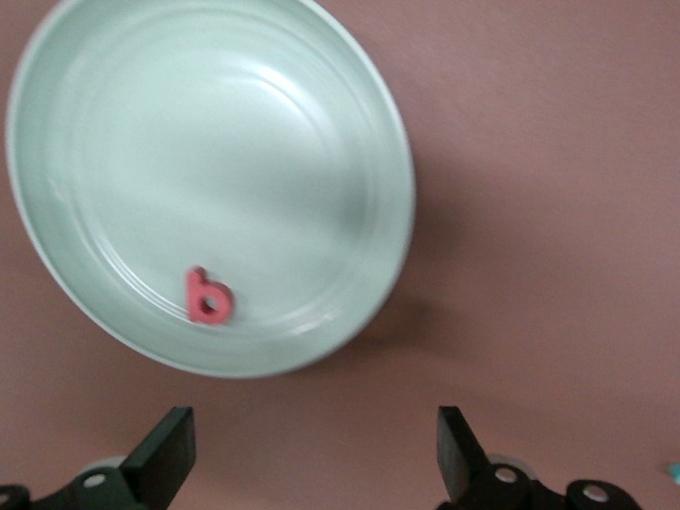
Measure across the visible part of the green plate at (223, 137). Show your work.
Actual size ~ 19.4 cm
Edge pixels: (14, 188), (413, 188)
Apparent size = 413 - 14 = 399 px
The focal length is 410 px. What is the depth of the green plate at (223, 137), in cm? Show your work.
Depth = focal length * actual size / apparent size = 410 * 19.4 / 399 = 19.9 cm
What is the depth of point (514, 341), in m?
0.232
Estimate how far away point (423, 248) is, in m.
0.220
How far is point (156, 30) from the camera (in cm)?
18.4
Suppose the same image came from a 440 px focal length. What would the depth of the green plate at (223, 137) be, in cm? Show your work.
Depth = focal length * actual size / apparent size = 440 * 19.4 / 399 = 21.4 cm
